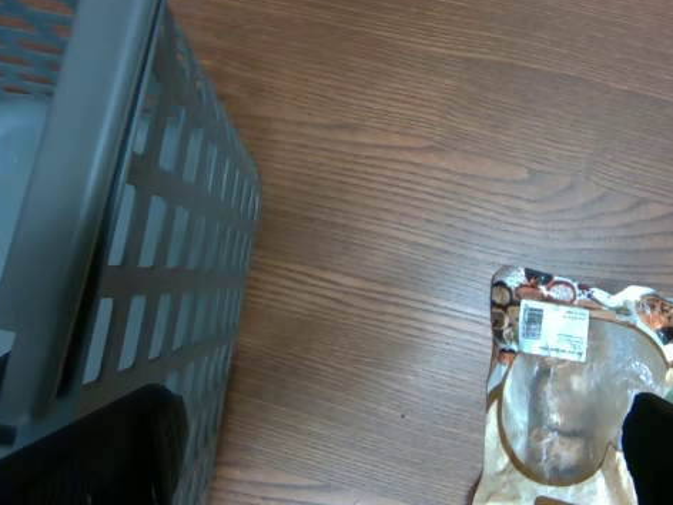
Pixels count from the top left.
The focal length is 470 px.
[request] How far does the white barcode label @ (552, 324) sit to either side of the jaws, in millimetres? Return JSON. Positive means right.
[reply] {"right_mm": 112}
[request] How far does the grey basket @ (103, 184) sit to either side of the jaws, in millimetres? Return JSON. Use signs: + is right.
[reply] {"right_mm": -64}
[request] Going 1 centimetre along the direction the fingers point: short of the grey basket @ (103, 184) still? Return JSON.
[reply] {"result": true}
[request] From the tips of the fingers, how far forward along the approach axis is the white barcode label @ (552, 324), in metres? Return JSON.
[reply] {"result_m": 0.211}
